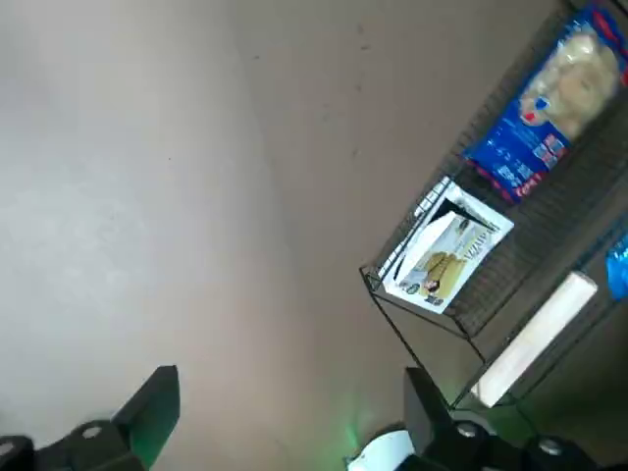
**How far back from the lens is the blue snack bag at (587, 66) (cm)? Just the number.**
40.4

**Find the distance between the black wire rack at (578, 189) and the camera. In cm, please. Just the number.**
51.2

